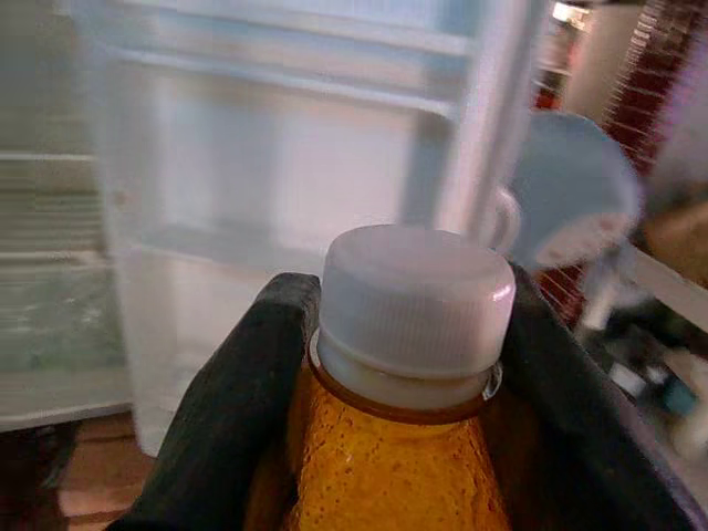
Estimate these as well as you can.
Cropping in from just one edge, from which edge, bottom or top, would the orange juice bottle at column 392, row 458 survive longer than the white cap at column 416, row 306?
Top

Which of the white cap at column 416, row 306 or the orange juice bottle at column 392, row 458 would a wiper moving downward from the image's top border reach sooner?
The white cap

